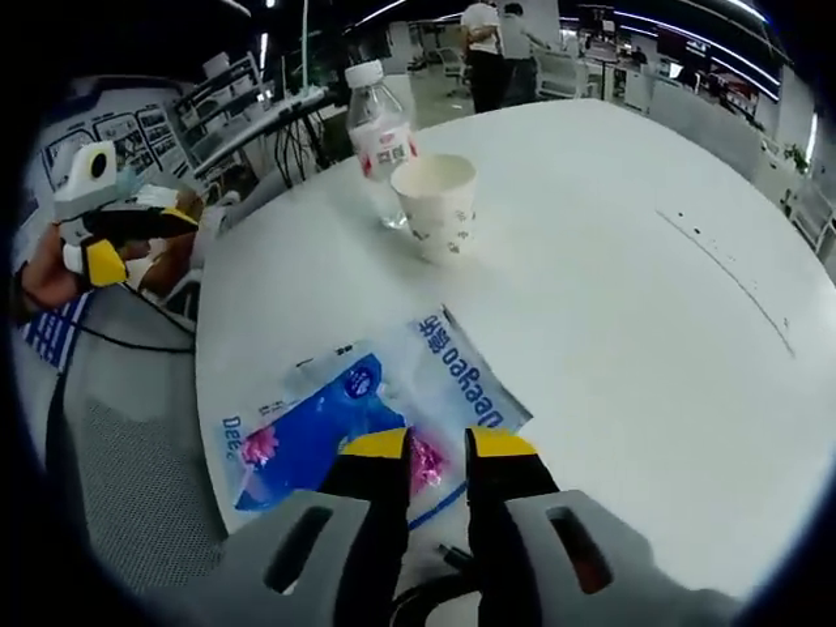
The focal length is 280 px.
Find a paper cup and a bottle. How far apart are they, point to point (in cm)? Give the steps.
Paper cup: pixel (434, 186), depth: about 19.5 cm
Bottle: pixel (379, 120), depth: about 19.2 cm
Difference in the image plane: about 8.0 cm
Depth difference = 19.5 - 19.2 = 0.3 cm
Distance = sqrt(difference in the image plane^2 + depth difference^2) = sqrt(8.0^2 + 0.3^2) = 8.0 cm
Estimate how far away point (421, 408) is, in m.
0.16
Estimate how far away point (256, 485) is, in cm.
13.0
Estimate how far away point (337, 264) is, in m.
0.27
